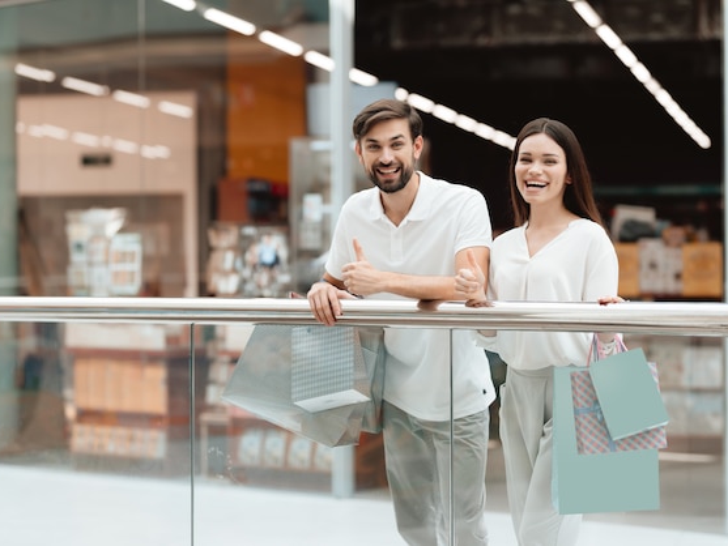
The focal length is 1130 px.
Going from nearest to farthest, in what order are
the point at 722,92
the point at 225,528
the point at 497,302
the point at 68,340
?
1. the point at 497,302
2. the point at 225,528
3. the point at 722,92
4. the point at 68,340

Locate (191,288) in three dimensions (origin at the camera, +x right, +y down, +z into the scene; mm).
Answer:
(-1171, 102, 7674)

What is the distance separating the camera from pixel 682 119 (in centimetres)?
671

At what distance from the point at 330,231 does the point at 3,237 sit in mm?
2736

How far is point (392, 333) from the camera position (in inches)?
144

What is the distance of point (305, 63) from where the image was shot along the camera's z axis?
24.1 feet

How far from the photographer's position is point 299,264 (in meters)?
7.32

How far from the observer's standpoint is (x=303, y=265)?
7.31m

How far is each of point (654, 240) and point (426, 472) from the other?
3654 millimetres

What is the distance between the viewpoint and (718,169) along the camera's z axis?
261 inches

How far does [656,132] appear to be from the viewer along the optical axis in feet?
22.4

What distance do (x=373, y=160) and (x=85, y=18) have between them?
499 centimetres

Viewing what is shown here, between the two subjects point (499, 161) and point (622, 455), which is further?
point (499, 161)

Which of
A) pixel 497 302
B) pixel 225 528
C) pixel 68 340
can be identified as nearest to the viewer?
pixel 497 302

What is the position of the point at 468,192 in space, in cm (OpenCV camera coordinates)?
(33, -25, 359)

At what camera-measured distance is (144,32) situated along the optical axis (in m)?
7.82

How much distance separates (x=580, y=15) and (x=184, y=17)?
2.66 meters

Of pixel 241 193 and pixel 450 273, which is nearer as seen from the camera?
pixel 450 273

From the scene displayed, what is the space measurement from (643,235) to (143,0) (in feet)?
12.3

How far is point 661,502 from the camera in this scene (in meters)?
3.47

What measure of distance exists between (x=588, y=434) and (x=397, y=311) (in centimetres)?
69

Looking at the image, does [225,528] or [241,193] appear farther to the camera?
[241,193]

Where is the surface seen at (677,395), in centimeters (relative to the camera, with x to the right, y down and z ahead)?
(169, 66, 613)
